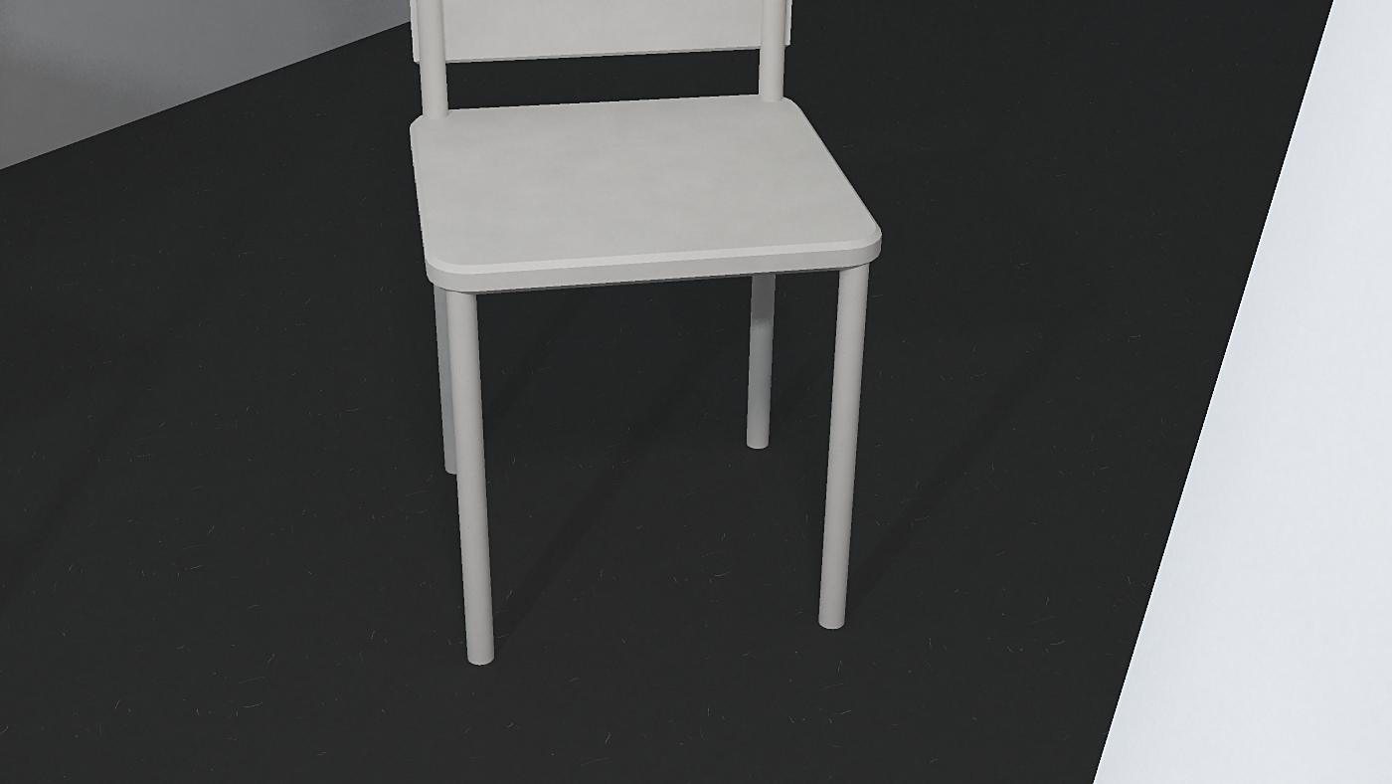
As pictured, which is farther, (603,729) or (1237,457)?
(603,729)

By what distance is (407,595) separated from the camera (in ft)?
6.446

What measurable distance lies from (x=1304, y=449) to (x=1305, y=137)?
0.078ft

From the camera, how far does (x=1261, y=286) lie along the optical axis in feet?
0.466

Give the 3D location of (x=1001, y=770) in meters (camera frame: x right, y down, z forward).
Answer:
(0.297, 0.368, 1.730)

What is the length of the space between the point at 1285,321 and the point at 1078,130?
3.203 metres

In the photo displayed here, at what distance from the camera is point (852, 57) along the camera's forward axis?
140.74 inches

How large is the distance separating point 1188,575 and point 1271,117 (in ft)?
11.027

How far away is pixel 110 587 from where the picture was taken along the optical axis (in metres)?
1.969

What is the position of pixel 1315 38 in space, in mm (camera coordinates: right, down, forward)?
(1298, -740, 3726)

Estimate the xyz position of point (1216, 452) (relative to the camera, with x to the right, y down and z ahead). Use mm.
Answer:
(44, 5, 149)

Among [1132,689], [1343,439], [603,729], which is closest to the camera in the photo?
[1343,439]

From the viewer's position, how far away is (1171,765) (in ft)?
0.509

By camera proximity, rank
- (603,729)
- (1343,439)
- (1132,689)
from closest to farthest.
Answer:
(1343,439) < (1132,689) < (603,729)

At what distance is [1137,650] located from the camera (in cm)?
16.6

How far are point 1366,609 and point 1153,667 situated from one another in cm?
3.2

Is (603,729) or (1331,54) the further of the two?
(603,729)

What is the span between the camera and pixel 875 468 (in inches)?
87.10

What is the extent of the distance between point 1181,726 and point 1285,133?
3.292 metres

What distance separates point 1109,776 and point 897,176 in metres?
2.907

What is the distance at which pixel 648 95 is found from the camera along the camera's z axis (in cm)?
336.6

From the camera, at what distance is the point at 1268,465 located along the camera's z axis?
13.8cm

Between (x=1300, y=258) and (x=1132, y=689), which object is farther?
(x=1132, y=689)
